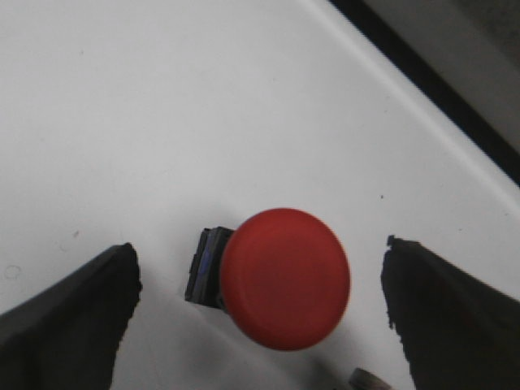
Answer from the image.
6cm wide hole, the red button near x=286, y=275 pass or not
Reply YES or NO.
YES
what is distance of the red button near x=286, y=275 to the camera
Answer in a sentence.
The z-distance from the camera to the red button near x=286, y=275 is 109mm.
